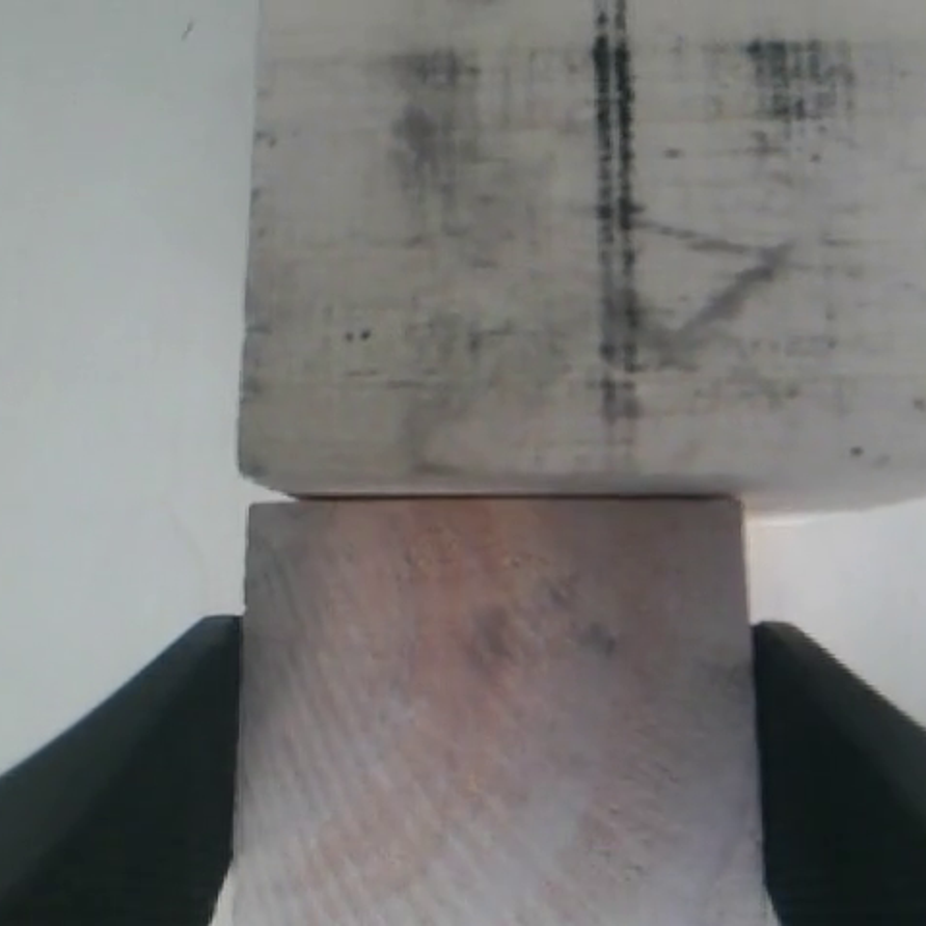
Operator: From the camera's view, is my hand to the right of the largest cube located at x=622, y=232?
Robot: no
Operator: In the image, should the largest cube located at x=622, y=232 move up or down to reach the second-largest cube located at x=496, y=714?
Robot: down
